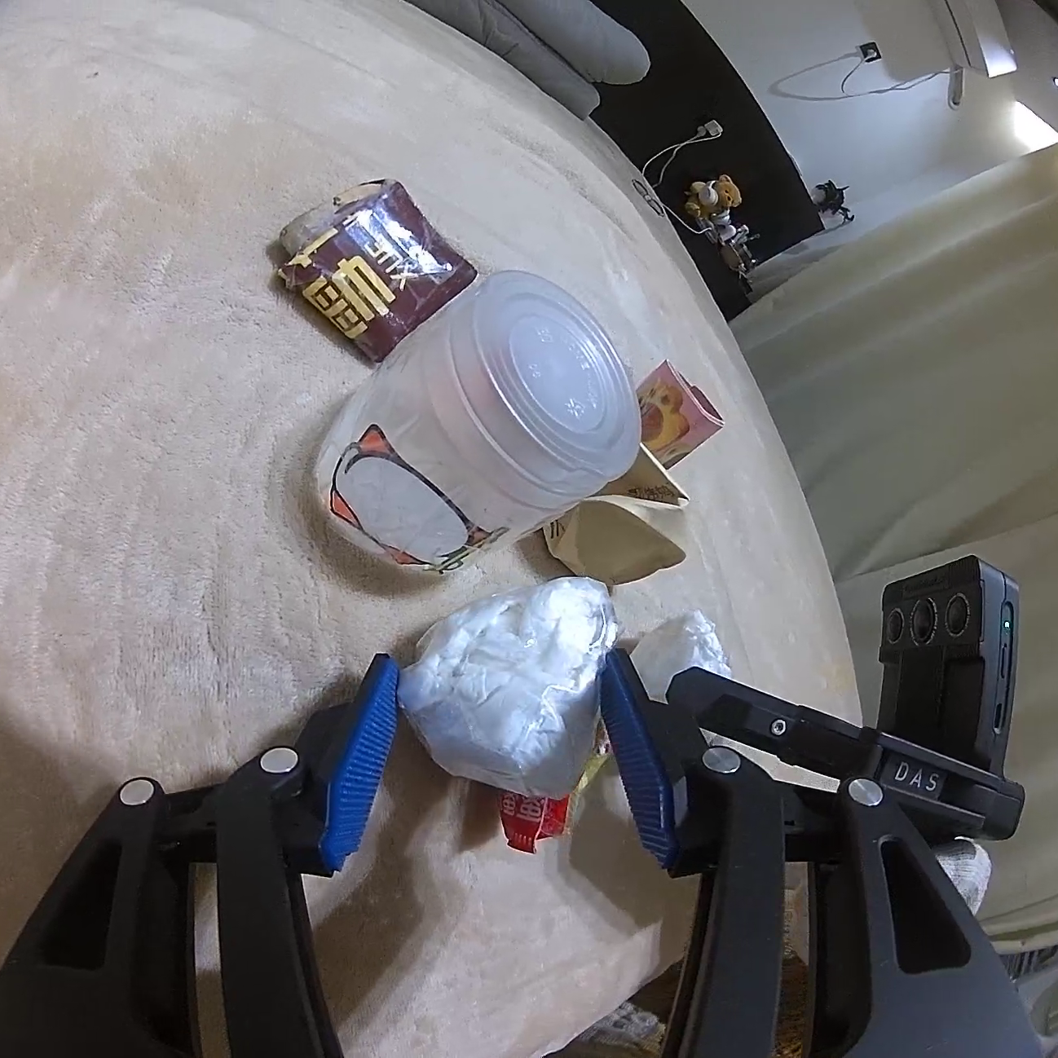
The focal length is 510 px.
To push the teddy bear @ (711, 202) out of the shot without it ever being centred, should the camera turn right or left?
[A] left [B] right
[A] left
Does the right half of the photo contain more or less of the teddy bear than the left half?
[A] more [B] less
[A] more
